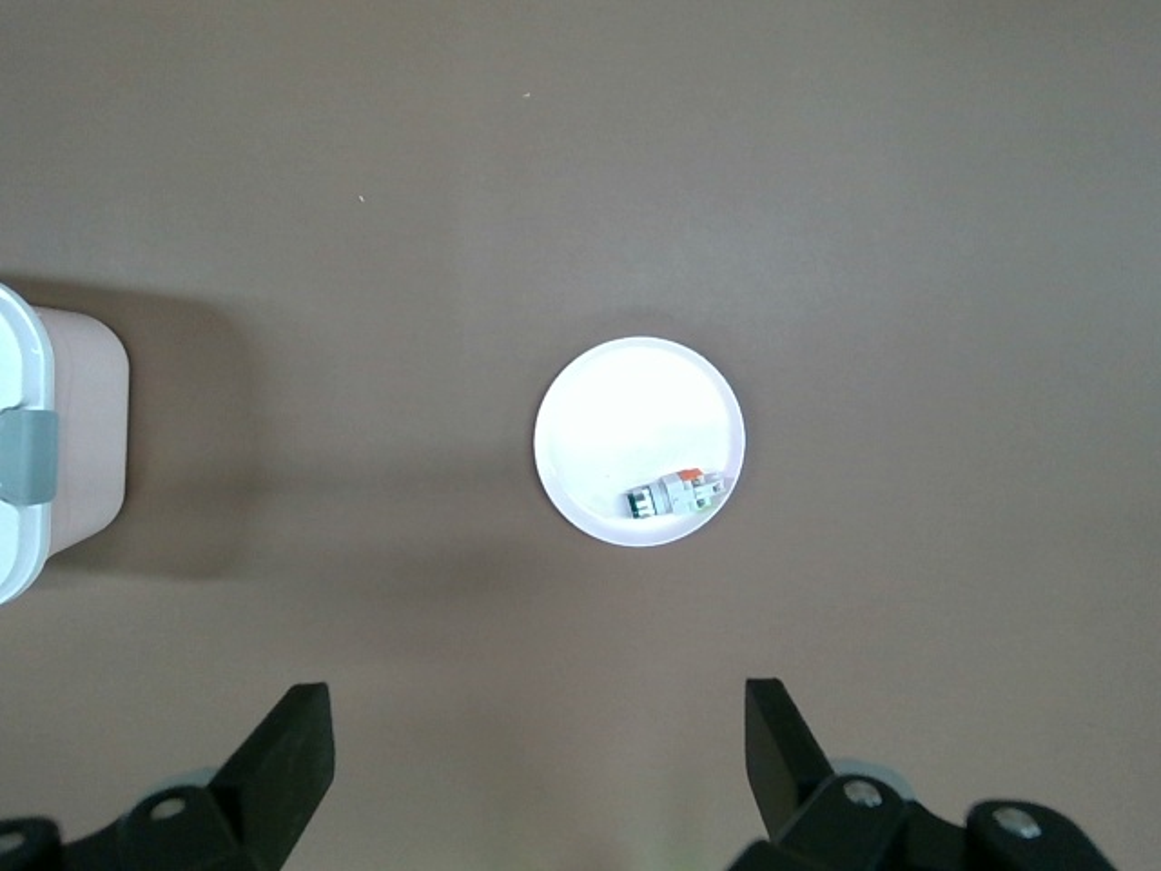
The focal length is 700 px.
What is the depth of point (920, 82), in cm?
60.4
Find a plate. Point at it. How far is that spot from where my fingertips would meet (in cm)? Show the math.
Where the fingertips would meet: at (538, 694), depth: about 16.4 cm
Plate: at (639, 409), depth: about 62.3 cm
Forward = object depth - fingertip depth = 62.3 - 16.4 = 45.9 cm
Right of the fingertips: about 5.9 cm
Down from the fingertips: about -8.6 cm
Distance = sqrt(forward^2 + right^2 + down^2) = sqrt(45.9^2 + 5.9^2 + (-8.6)^2) = 47.1 cm
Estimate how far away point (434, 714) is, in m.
0.660
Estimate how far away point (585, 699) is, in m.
0.661
